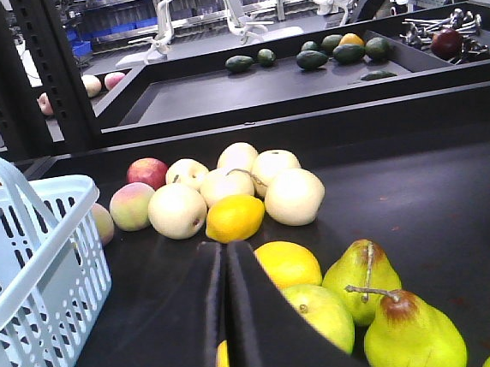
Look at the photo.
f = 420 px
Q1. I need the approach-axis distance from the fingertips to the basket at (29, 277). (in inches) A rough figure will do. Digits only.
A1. 8

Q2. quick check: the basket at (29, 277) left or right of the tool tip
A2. left

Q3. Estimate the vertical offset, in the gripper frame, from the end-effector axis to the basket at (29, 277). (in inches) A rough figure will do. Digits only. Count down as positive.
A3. 6

